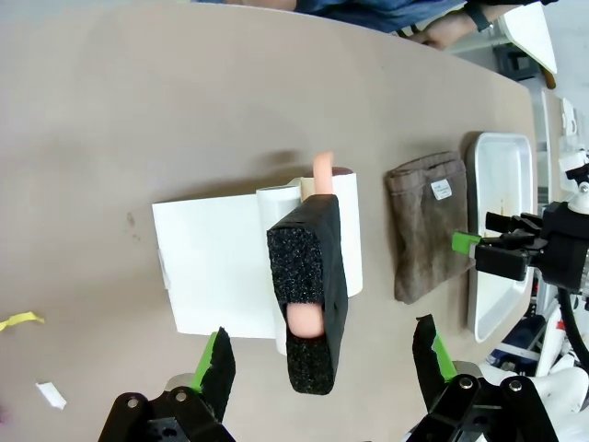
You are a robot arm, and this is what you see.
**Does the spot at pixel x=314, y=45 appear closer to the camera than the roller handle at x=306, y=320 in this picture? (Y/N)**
N

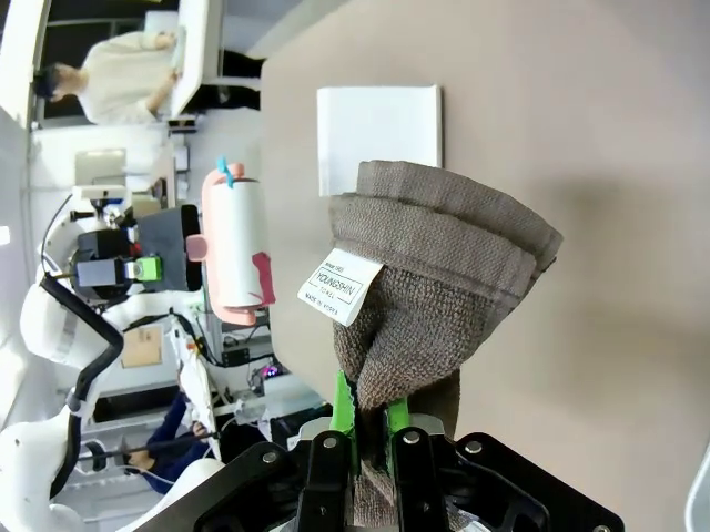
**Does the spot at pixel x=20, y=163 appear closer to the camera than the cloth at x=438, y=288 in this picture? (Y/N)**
N

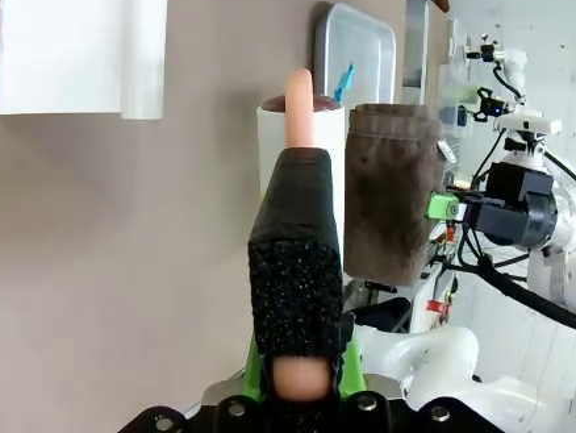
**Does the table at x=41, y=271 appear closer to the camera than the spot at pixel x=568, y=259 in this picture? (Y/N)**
Y

